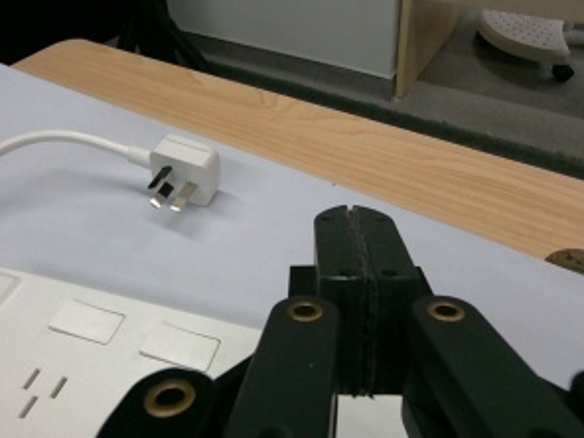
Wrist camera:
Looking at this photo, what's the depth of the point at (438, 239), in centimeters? 22.5 centimeters
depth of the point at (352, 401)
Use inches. 5.8 inches
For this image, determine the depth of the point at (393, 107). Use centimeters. 138.6 centimeters
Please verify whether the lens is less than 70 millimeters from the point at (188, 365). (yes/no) no
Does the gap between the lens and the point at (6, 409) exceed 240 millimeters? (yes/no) no
